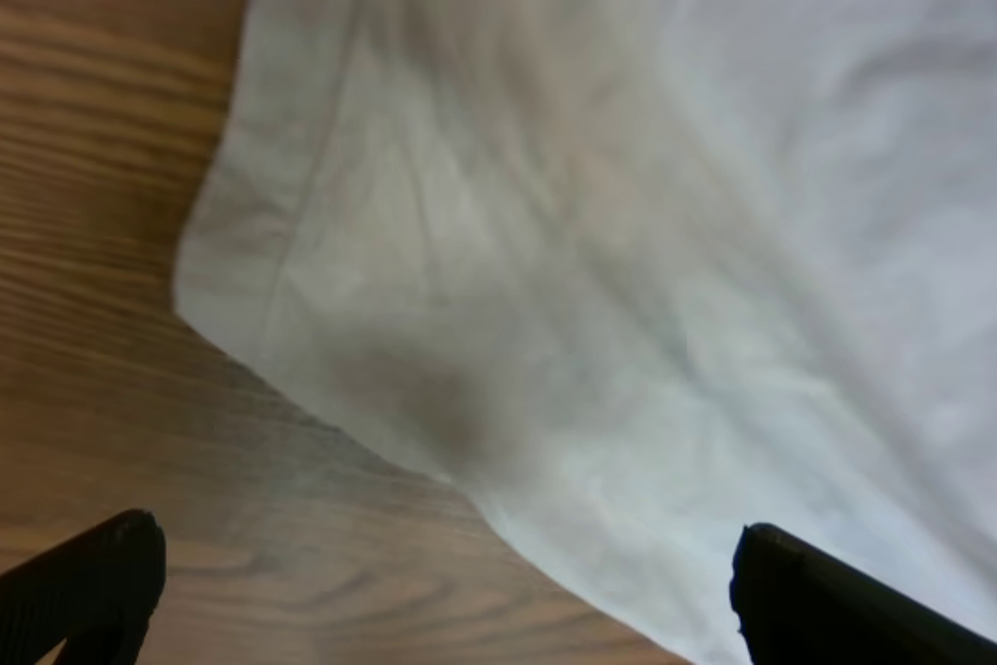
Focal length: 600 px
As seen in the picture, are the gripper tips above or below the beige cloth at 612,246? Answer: below
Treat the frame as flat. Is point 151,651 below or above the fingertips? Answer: below
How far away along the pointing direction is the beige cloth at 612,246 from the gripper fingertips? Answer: approximately 11.4 centimeters
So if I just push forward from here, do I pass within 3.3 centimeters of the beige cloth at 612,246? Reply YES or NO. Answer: NO
